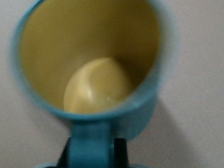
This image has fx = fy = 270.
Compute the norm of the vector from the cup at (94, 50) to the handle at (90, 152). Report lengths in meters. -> It comes to 0.090 meters.
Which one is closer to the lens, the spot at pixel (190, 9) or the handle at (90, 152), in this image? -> Closer: the handle at (90, 152)
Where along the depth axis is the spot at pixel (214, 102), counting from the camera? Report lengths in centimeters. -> Somewhere near 20.4 centimeters.
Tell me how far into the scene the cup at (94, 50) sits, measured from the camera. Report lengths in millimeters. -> Roughly 194 millimeters.
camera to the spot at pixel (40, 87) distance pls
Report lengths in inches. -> Close to 6.4 inches.
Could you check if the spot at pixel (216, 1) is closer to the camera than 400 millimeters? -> yes
